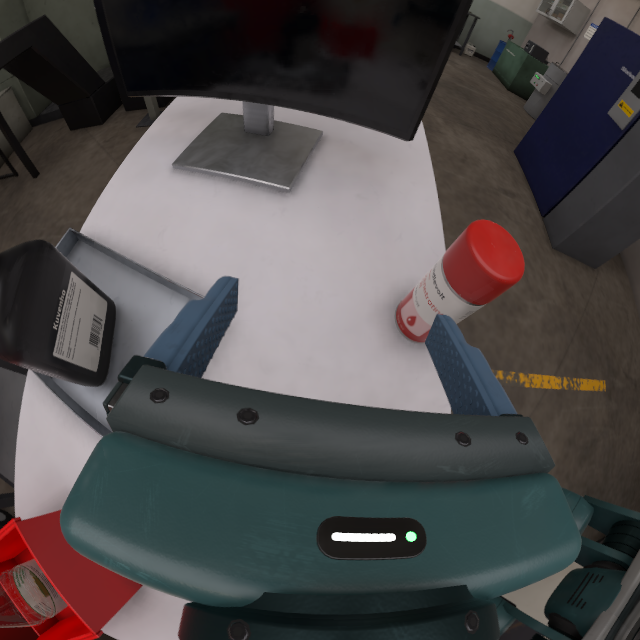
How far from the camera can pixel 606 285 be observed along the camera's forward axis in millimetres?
1558

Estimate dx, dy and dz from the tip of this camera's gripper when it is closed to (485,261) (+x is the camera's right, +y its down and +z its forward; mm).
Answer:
(119, -41, 48)

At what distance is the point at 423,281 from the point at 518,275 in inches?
4.18

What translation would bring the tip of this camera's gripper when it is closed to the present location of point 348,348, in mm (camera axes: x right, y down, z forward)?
(25, 38, 195)

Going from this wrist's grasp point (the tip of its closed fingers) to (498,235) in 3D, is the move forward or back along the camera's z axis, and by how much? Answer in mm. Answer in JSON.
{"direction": "forward", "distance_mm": 61}

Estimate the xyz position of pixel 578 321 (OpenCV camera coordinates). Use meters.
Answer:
(1.659, 0.010, 1.368)

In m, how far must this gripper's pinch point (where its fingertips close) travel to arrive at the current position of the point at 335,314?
0.208

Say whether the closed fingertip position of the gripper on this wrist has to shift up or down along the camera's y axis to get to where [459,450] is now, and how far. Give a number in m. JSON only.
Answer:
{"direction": "down", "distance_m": 0.034}

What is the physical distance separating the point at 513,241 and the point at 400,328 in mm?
179

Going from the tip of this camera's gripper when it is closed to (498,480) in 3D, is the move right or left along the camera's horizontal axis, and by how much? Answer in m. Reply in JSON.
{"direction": "right", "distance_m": 0.031}

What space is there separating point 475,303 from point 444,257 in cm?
5.0

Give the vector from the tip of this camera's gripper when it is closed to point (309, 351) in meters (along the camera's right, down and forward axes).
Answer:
(-0.022, 0.041, 0.188)

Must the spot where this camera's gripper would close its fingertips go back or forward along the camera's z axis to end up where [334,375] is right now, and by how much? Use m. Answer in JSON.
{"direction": "forward", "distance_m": 0.182}

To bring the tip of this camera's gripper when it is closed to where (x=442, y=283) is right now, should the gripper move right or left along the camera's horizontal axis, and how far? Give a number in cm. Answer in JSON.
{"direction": "right", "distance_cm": 10.3}

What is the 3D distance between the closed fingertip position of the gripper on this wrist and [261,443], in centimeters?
10.5

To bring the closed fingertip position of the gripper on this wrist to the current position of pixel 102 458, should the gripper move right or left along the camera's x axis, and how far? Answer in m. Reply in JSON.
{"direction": "left", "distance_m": 0.049}

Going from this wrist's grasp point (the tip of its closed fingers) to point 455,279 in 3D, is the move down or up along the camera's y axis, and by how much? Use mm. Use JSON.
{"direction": "up", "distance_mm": 30}

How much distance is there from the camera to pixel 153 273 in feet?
1.028

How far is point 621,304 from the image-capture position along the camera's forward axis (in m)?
1.532

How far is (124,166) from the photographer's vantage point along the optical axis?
0.413 meters
